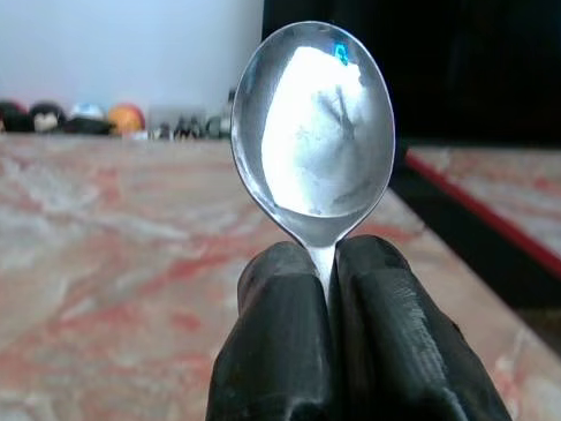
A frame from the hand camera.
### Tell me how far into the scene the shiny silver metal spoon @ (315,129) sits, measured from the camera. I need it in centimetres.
11.5 cm

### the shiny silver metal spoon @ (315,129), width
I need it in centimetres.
4.6 cm

